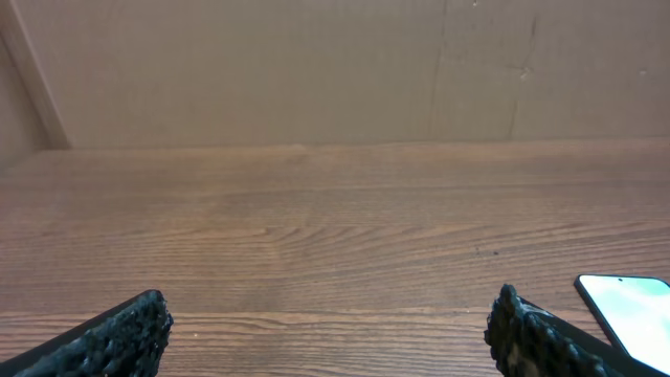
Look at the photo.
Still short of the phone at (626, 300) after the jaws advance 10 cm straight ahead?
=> Yes
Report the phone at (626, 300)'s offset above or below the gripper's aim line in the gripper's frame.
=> Down by 14.0 cm
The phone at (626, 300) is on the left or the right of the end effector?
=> Right
